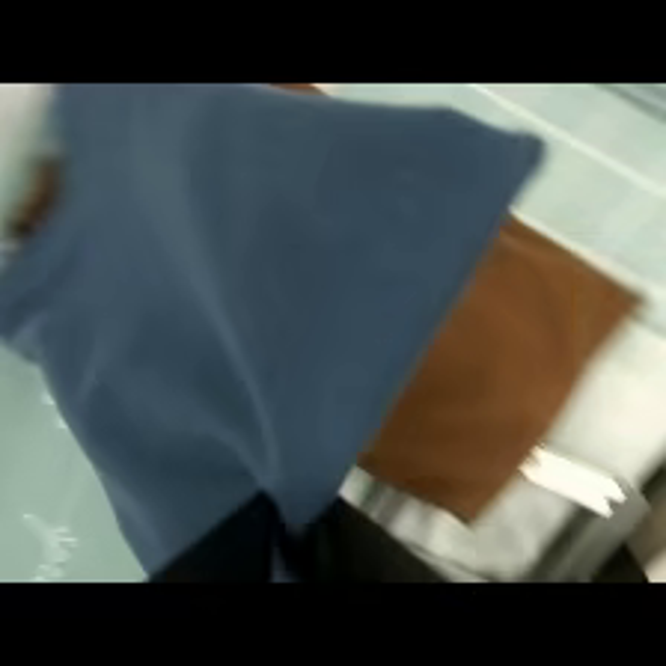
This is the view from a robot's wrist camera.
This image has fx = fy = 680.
viewer distance to the spot at pixel x=625, y=474 - 47.1 cm
dist the spot at pixel x=566, y=521 to the spot at pixel x=572, y=328 - 14.0 cm
range to the spot at pixel x=599, y=218 - 43.1 cm
the spot at pixel x=512, y=286 depth estimate - 43.5 cm
depth of the spot at pixel x=566, y=521 - 48.0 cm
the spot at pixel x=539, y=182 camera depth - 42.8 cm
